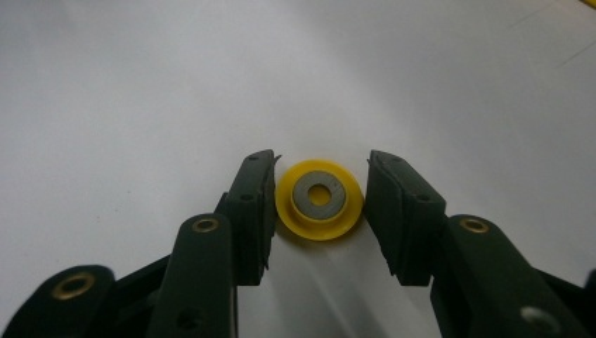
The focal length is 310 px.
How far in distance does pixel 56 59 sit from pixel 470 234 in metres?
0.18

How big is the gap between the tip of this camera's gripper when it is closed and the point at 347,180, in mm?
18

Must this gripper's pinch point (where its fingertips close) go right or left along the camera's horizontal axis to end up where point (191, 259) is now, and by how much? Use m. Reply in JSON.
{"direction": "left", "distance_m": 0.028}

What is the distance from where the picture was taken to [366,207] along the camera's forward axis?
0.10m

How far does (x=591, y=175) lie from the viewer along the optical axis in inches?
4.60

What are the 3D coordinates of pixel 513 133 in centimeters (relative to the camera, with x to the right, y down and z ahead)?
(9.0, -1.5, 12.6)

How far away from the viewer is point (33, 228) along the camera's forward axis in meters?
0.10

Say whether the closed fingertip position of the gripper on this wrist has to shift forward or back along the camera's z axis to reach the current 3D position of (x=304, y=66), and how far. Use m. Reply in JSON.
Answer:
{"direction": "forward", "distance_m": 0.028}

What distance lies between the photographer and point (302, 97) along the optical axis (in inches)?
5.20

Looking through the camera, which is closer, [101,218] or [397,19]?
[101,218]

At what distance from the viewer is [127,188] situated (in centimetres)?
11.0

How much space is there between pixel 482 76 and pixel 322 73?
7.4cm

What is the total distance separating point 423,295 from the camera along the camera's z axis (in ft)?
0.31

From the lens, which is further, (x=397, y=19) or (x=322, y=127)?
(x=397, y=19)

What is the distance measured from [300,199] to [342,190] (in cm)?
1.3

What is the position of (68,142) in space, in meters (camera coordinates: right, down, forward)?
(-0.090, -0.010, 0.118)

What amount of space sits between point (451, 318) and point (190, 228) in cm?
5.6

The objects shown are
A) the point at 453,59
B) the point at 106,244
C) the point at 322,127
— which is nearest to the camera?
the point at 106,244

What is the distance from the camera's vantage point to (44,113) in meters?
0.12

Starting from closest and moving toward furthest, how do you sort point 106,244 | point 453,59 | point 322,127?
point 106,244, point 322,127, point 453,59

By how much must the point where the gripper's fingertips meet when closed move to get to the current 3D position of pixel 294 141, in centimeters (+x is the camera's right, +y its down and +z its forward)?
(-1.0, -1.7, 0.9)

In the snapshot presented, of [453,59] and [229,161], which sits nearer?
[229,161]

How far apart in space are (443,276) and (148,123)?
0.12 meters

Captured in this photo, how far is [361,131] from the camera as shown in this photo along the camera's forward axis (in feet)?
0.41

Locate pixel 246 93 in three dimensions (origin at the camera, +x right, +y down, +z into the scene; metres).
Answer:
(-0.022, -0.032, 0.132)

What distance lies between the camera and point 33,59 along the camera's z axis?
13.9 centimetres

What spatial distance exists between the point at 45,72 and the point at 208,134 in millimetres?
83
